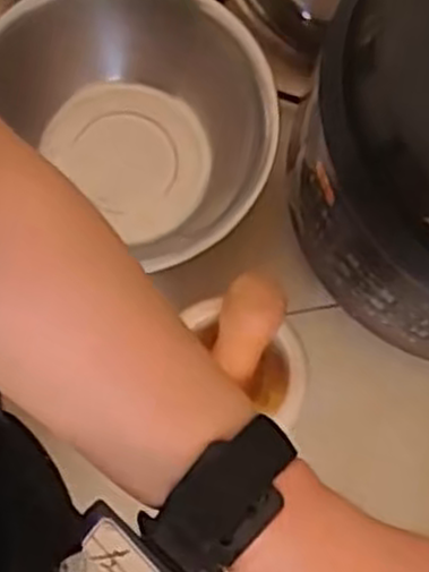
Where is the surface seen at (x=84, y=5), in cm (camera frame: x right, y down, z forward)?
(-9.8, -21.2, 61.0)

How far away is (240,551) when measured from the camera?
320 mm

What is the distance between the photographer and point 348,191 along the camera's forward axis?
0.476 m

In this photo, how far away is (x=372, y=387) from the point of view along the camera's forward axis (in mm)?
646

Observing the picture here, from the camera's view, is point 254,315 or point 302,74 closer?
point 254,315

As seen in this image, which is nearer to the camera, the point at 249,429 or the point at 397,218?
the point at 249,429

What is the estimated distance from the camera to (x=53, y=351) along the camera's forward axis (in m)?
0.329

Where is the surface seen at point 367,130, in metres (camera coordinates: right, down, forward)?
(0.084, -0.086, 0.460)

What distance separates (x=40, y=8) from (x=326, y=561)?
47.0 cm

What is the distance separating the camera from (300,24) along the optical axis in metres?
0.681

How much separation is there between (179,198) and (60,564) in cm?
34.1

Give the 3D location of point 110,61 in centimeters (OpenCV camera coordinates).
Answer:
(-8.3, -18.0, 65.1)

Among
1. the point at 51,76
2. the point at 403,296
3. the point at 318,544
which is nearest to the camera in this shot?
the point at 318,544

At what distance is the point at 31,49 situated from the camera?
648 millimetres

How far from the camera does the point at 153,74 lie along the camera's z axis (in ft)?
2.174

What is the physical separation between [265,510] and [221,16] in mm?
411

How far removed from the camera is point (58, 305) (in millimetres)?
331

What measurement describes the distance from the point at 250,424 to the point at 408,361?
33.8 cm

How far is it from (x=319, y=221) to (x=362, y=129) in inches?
3.42

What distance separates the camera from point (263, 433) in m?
0.338

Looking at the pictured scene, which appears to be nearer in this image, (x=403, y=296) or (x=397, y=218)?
(x=397, y=218)

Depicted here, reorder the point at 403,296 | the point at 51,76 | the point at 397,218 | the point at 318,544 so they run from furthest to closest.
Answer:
1. the point at 51,76
2. the point at 403,296
3. the point at 397,218
4. the point at 318,544

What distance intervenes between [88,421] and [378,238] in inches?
8.39
